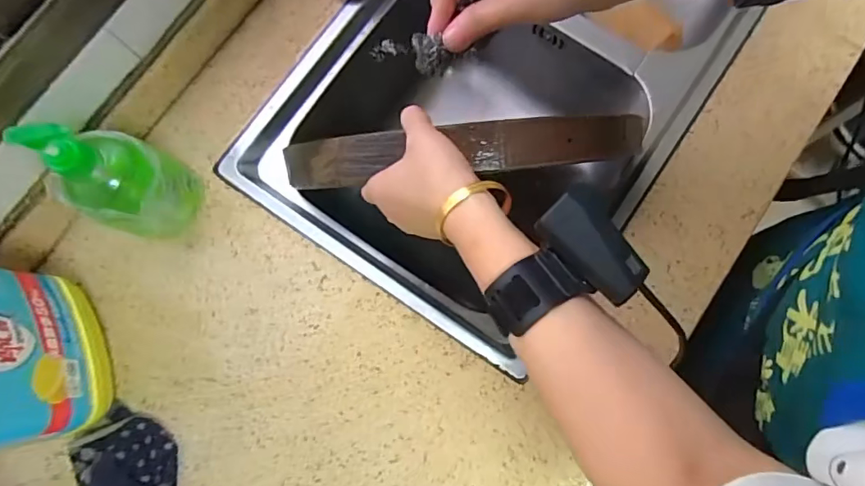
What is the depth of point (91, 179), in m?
0.404
